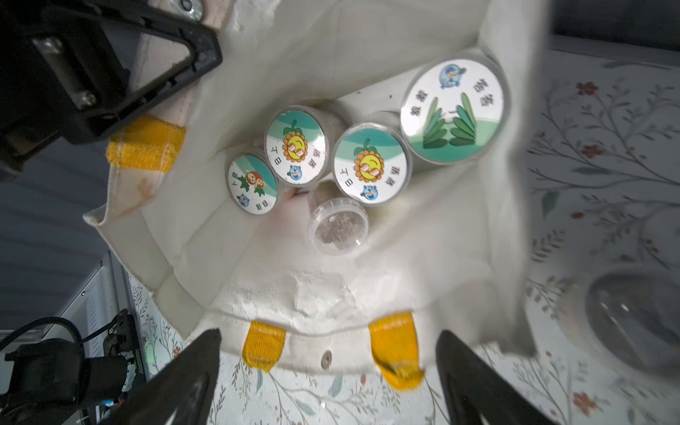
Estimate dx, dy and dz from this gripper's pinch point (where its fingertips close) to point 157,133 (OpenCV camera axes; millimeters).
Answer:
(-106, -93, 50)

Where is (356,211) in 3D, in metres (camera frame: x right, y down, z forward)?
(0.028, 0.002, 0.252)

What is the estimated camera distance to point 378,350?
6.68 inches

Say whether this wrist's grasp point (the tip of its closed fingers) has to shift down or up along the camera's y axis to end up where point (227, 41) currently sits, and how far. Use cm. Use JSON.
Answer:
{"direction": "up", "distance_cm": 13.2}

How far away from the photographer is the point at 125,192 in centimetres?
16.4

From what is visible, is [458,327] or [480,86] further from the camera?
[480,86]

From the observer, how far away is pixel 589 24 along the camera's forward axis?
11.08 inches

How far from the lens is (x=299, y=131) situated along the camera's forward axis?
255 mm

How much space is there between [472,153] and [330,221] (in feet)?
0.473

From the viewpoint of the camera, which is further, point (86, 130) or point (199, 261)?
point (199, 261)

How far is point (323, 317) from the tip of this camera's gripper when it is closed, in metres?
0.156

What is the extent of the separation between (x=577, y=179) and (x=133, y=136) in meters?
0.379

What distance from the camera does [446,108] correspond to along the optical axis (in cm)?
19.8

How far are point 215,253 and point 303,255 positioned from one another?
10.3 centimetres

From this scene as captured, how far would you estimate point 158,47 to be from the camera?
114 mm

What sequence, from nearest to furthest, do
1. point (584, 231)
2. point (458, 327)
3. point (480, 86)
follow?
point (458, 327), point (480, 86), point (584, 231)

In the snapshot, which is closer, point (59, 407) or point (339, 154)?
point (339, 154)

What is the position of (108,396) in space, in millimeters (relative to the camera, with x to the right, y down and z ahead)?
(-338, 266, 363)

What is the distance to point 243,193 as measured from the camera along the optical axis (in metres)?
0.316

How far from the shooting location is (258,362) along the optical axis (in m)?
0.228

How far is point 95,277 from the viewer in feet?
1.833

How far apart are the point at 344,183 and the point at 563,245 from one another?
8.56 inches

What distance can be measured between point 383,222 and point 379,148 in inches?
3.05

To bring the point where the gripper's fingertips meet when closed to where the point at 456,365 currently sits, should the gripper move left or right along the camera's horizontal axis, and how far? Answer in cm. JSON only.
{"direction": "right", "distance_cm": 4.3}

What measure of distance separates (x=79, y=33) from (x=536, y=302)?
35.7 cm

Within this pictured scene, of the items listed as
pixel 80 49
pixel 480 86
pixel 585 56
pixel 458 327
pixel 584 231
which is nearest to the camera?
pixel 80 49

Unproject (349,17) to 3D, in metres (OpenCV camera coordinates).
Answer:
(0.014, -0.130, 0.172)
